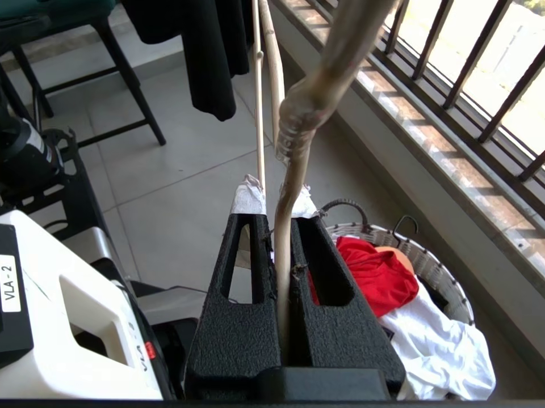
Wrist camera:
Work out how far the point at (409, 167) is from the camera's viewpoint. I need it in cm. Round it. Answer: It's 106 centimeters away.
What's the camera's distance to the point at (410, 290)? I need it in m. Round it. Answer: The camera is 0.70 meters from the point at (410, 290).
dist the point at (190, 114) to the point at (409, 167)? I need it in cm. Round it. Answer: I'd say 85 centimeters.
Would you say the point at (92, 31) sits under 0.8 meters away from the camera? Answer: no
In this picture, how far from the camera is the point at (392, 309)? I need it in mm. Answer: I'd say 679 millimeters.
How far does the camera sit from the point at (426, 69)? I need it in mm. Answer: Maybe 1034 millimeters.
